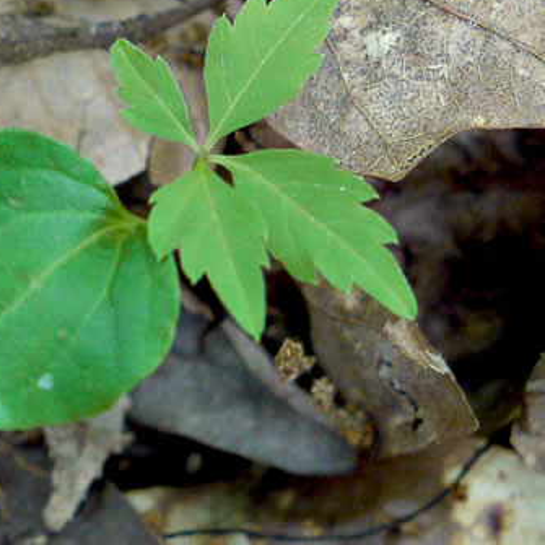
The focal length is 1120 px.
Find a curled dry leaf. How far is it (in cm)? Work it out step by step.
Position in the image: (238, 404)
Edges: (160, 366), (353, 464)
Apparent size = √((353 − 160)² + (464 − 366)²) = 216 px
Physical size ≈ 3.7 cm
Depth = focal length × physical size ÷ apparent size = 1120 × 3.7 ÷ 216 = 19.2 cm
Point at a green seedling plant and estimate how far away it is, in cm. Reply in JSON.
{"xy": [103, 269], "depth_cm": 15.1}
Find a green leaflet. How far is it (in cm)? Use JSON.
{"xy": [18, 293], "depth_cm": 14.9}
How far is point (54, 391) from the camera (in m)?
0.147
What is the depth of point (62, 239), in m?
0.152
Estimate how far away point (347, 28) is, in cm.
16.4
